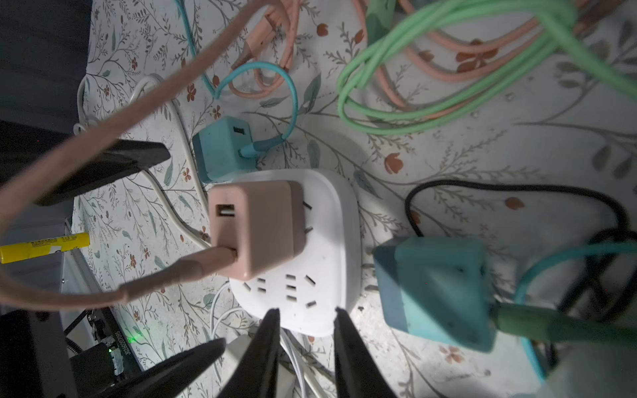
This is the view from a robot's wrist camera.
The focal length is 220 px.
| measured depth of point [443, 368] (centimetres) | 12.7 |
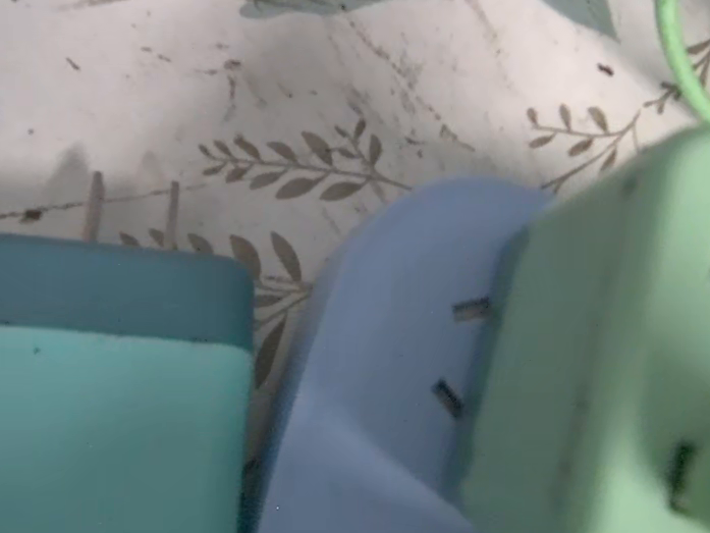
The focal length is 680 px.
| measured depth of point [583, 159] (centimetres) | 14.5 |
